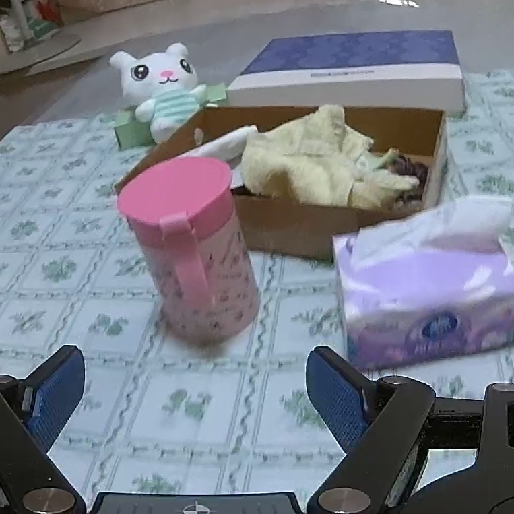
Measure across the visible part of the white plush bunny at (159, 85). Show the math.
Real span ≈ 11.2 cm
Edge pixels: (128, 102), (192, 69)
Span in pixels = √((192 − 128)² + (102 − 69)²) = 72 px
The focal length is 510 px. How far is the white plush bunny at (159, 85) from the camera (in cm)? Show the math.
Depth = focal length × real span ÷ span in pixels = 510 × 11.2 ÷ 72 = 79.3 cm
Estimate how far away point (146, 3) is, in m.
2.210
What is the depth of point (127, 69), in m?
0.744
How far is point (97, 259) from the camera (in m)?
0.574
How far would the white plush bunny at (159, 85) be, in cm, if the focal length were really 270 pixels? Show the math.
Depth = focal length × real span ÷ span in pixels = 270 × 11.2 ÷ 72 = 42.0 cm
